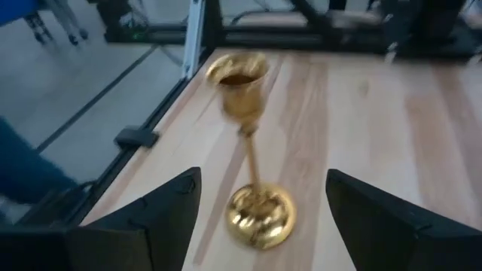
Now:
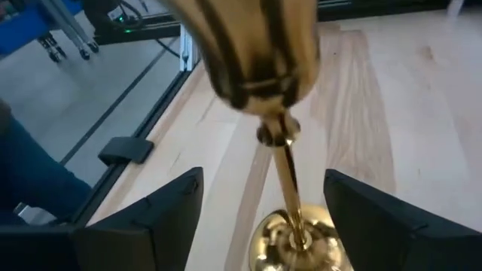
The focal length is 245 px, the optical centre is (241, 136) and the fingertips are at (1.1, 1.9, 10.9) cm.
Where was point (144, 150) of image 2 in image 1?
[151, 138]
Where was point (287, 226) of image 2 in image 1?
[252, 196]
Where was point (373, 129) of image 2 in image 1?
[318, 138]
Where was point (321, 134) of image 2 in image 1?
[284, 138]
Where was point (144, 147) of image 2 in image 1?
[151, 137]
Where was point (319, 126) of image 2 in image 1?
[284, 132]
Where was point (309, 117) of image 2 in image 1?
[277, 125]
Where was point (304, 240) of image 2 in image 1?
[264, 206]
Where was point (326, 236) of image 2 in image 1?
[279, 204]
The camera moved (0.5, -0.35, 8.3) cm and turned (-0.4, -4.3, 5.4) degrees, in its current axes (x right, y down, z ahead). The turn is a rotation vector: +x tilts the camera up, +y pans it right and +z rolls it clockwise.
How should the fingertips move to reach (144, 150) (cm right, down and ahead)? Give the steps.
Same point in image 1: (151, 138)
Lens distortion: small
With the camera's turn undone = (151, 138) rotated by (0.4, 4.3, -5.4) degrees = (172, 144)
Shift in x = 172 − 144 = 28 px
Pixels from centre = 172 − 241 = -69 px
Depth = (focal length × move right − pixels from centre × move ahead) / shift = (245 × 0.5 − (-69) × 8.3) / 28 = (122.5 − (-572.7)) / 28 = 695.2 / 28 = 24.8 cm
Right of the camera = (x − centre x) × depth / focal length = (144 − 241) × 24.8 / 245 = -9.8 cm
Down from the camera = (y − centre y) × depth / focal length = (150 − 136) × 24.8 / 245 = 1.4 cm
Offset = (right, down, depth) − fingertips = (-9.8, 1.4, 24.8) − (1.1, 1.9, 10.9) = (-10.9, -0.5, 13.9) cm
Between the fingers? no
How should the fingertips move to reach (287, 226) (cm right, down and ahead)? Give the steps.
Same point in image 1: (252, 196)
Lens distortion: small
With the camera's turn undone = (252, 196) rotated by (0.4, 4.3, -5.4) degrees = (276, 192)
Shift in y = 192 − 226 = -34 px
Pixels from centre = 192 − 136 = 56 px
Depth = (focal length × move down − pixels from centre × move ahead) / shift = (245 × (-0.35) − 56 × 8.3) / (-34) = (-85.75 − 464.8) / (-34) = -550.55 / (-34) = 16.2 cm
Right of the camera = (x − centre x) × depth / focal length = (287 − 241) × 16.2 / 245 = 3.0 cm
Down from the camera = (y − centre y) × depth / focal length = (226 − 136) × 16.2 / 245 = 6.0 cm
Offset = (right, down, depth) − fingertips = (3.0, 6.0, 16.2) − (1.1, 1.9, 10.9) = (1.9, 4.1, 5.3) cm
Between the fingers? no
